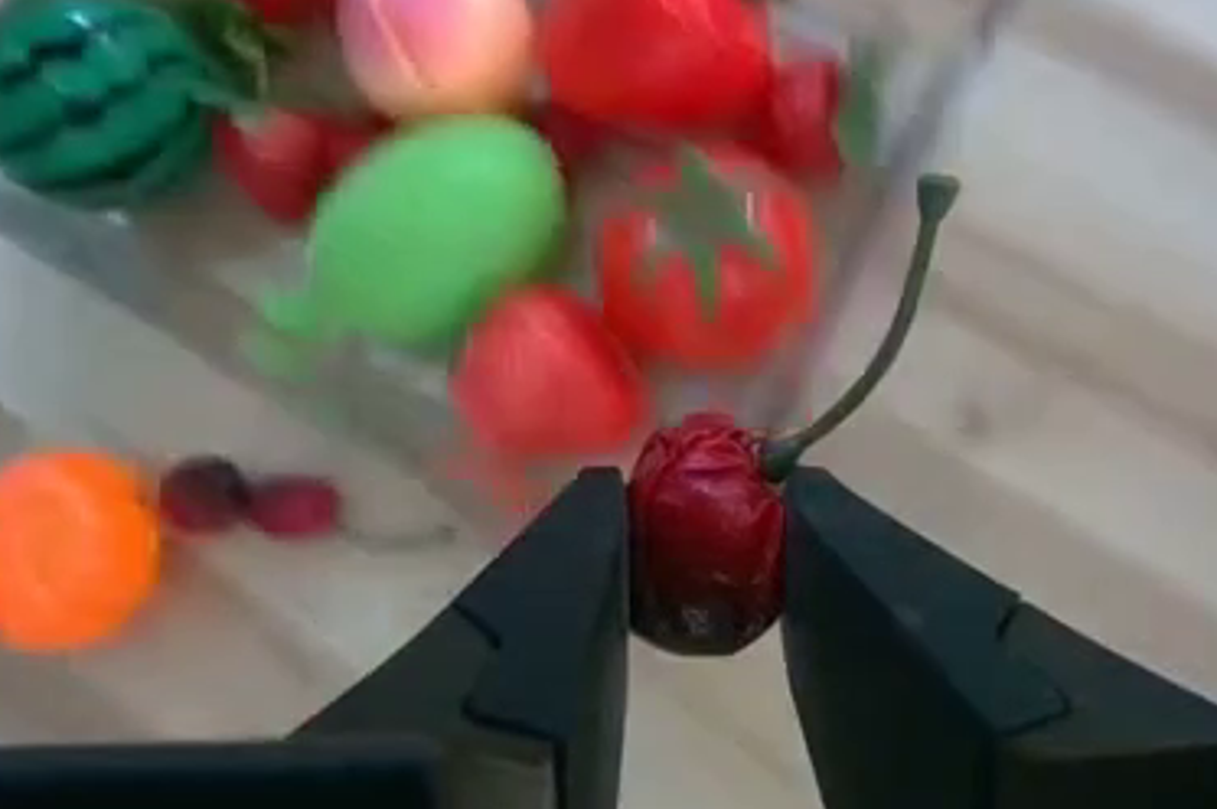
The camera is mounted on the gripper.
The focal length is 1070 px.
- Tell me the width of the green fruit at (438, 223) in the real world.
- 1.9 inches.
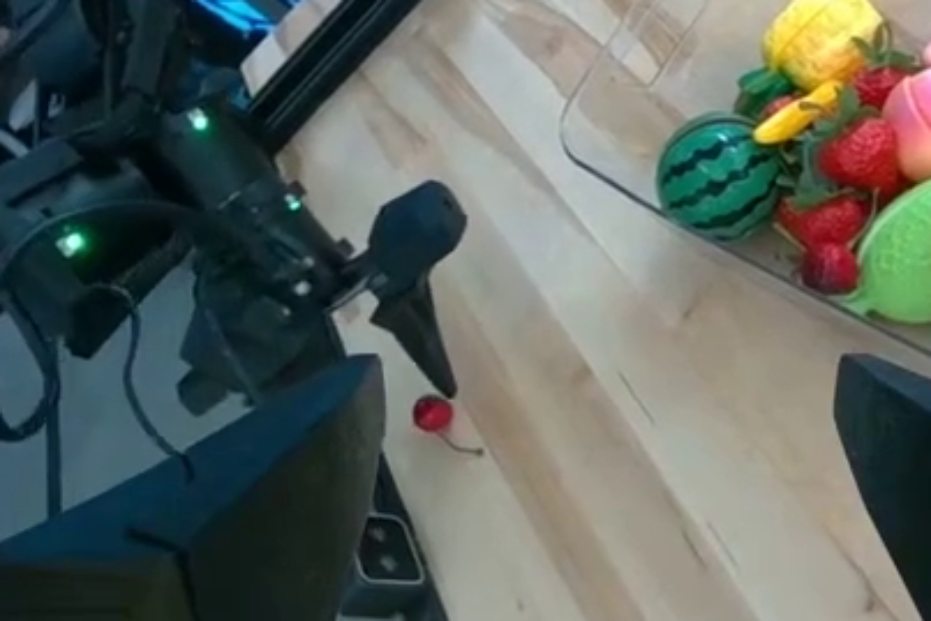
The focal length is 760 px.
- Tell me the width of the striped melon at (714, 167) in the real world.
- 2.3 inches.
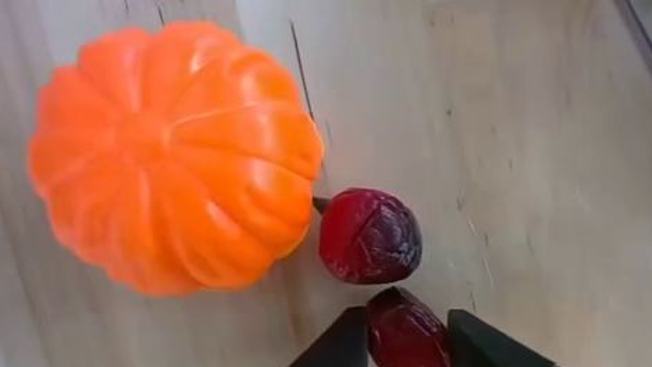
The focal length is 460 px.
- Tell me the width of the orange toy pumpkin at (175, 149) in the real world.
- 1.9 inches.
